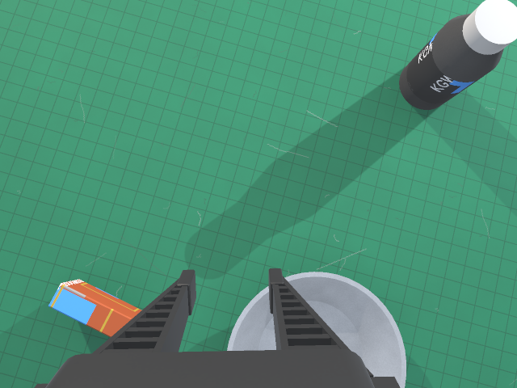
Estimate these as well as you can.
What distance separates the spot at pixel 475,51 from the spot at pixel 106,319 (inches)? approximately 11.7 inches
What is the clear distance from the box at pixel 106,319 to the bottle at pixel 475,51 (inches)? approximately 10.6 inches
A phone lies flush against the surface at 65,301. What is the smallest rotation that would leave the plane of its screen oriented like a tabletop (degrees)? approximately 0 degrees
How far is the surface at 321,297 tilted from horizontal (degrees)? approximately 47 degrees
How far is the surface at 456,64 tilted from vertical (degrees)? approximately 26 degrees
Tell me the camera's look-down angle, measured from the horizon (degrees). approximately 82 degrees
